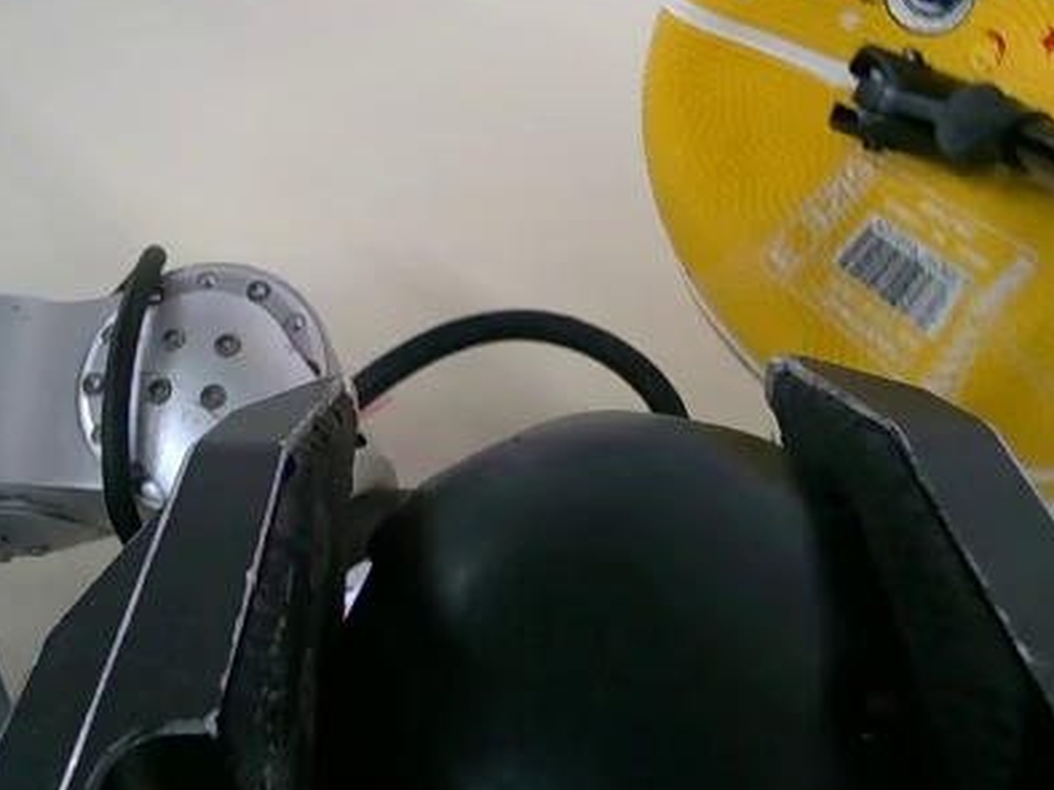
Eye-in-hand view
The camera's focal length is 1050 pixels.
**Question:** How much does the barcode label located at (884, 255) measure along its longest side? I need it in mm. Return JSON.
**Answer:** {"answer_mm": 23}

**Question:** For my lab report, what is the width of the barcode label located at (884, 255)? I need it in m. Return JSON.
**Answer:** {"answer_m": 0.012}

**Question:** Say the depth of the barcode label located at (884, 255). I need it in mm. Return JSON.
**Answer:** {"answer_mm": 199}

